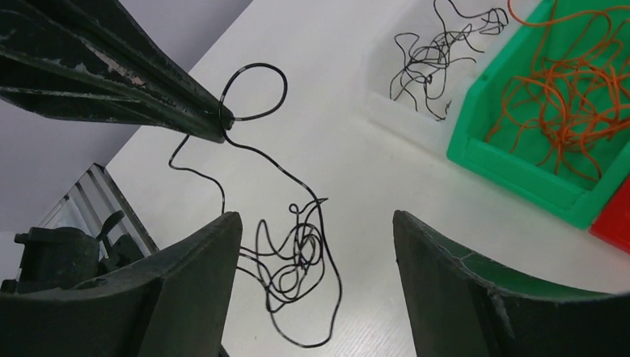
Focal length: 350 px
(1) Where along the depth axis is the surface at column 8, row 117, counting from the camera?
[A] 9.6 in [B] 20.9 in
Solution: [B] 20.9 in
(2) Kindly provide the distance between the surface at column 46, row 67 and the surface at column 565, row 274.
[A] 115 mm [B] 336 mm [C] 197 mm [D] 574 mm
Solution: [B] 336 mm
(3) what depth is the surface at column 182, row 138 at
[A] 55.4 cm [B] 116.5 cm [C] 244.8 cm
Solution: [A] 55.4 cm
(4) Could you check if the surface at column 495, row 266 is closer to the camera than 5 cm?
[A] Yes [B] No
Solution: [B] No
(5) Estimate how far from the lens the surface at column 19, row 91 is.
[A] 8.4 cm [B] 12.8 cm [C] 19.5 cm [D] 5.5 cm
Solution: [B] 12.8 cm
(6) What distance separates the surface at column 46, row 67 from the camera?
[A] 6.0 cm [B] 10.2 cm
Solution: [B] 10.2 cm
